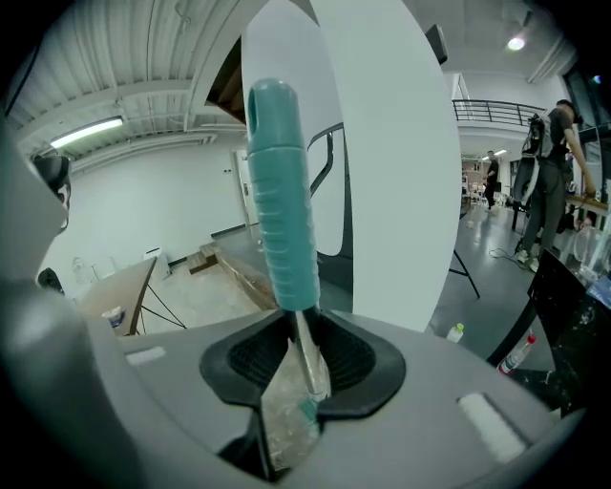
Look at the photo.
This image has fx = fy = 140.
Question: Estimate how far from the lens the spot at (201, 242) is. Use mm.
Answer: Around 2882 millimetres.

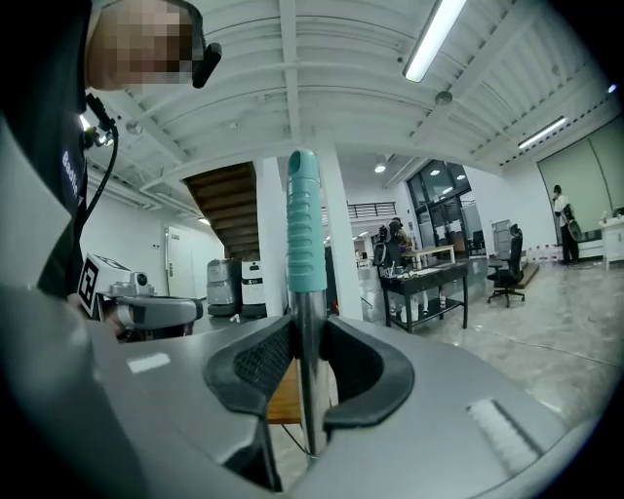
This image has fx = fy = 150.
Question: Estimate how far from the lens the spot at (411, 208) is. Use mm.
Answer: Around 6372 millimetres.

